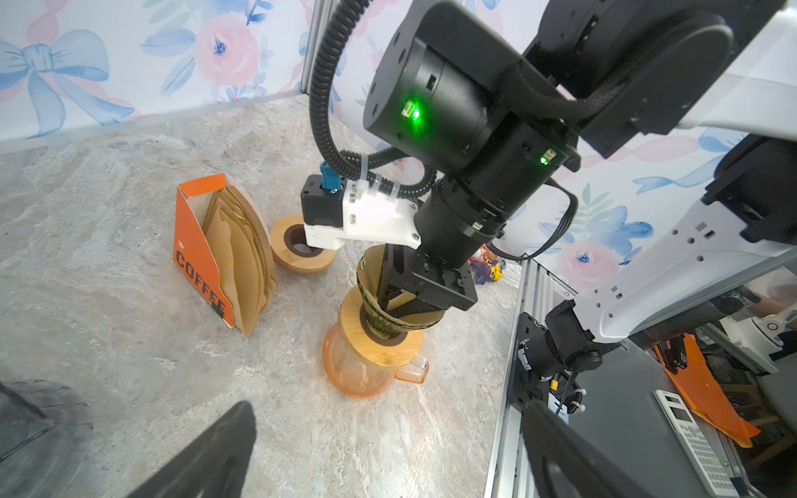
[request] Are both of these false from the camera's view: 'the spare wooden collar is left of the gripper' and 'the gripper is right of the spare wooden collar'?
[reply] no
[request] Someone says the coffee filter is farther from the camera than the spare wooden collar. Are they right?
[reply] no
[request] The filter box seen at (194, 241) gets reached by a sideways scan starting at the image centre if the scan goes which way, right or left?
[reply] left
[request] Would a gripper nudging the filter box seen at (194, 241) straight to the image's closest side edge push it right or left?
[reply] left
